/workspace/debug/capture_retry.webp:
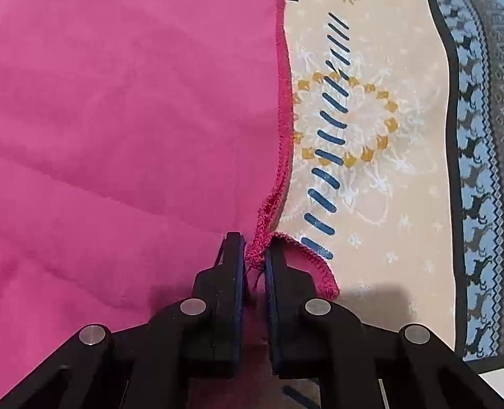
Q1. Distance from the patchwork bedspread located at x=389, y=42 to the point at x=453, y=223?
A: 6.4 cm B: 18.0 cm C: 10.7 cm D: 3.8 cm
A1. C

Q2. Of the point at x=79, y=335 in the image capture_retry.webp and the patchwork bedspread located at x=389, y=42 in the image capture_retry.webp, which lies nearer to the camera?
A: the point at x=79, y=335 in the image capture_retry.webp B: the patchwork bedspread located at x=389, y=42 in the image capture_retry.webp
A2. A

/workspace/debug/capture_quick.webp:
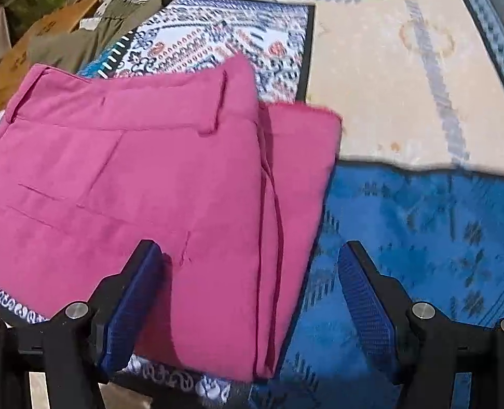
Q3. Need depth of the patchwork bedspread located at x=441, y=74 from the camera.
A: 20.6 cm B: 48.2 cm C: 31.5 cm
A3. A

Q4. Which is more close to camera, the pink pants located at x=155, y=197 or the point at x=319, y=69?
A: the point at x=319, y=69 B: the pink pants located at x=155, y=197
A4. B

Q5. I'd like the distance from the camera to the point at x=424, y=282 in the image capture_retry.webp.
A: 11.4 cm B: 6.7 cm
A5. A

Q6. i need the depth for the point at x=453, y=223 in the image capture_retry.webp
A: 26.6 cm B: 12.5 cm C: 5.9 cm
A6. B

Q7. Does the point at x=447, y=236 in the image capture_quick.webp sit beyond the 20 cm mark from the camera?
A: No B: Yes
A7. A

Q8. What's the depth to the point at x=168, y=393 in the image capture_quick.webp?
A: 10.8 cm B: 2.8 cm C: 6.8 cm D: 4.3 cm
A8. A

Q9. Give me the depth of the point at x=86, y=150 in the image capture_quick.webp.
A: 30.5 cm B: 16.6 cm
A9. B

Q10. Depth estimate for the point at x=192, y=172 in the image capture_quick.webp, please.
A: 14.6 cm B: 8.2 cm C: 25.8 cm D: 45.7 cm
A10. A

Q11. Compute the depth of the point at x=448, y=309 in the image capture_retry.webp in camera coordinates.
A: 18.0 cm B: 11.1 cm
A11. B

